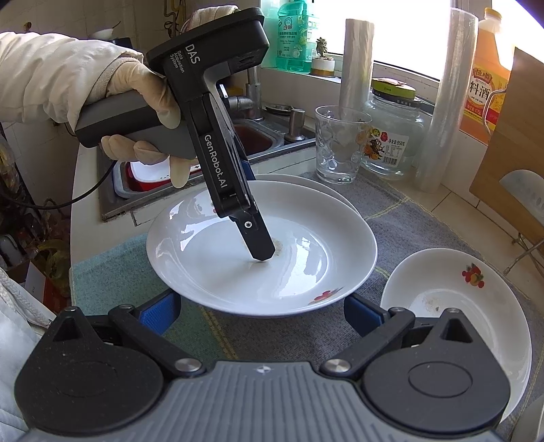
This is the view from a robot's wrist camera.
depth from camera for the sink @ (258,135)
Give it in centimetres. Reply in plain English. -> The distance between the lens and the sink @ (258,135) is 50.8 cm.
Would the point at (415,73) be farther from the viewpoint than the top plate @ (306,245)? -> Yep
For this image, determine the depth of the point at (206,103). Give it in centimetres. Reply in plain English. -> In this image, the depth of the point at (206,103) is roughly 14.0 cm.
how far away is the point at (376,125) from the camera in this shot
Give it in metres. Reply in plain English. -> The point at (376,125) has a depth from the camera of 0.323 m.
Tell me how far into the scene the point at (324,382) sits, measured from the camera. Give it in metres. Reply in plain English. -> Relative to the camera, the point at (324,382) sits at a depth of 0.049 m.
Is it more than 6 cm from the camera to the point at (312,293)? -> Yep
